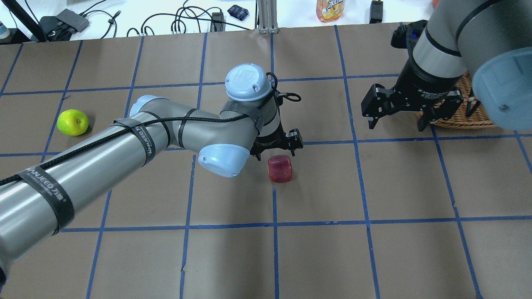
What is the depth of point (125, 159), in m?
0.399
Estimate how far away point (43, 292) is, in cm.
74.6
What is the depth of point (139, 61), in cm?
104.9
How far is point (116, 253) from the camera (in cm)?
77.4
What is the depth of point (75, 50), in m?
1.093
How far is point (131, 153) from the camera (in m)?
0.408
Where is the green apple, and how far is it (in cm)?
(72, 123), 87.4 cm
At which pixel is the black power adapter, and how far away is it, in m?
(376, 7), 1.174 m
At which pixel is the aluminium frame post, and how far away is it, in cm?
(267, 9), 97.2 cm
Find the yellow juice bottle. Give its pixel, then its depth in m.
(327, 11), 1.139 m
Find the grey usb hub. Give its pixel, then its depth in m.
(75, 20), 1.226 m
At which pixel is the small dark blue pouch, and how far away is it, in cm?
(240, 13), 120.2 cm
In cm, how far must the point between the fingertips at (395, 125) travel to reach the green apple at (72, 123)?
89.1
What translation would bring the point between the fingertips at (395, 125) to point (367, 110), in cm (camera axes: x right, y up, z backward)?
-7.3, 2.1, 5.3
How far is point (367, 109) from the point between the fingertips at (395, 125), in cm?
9.4
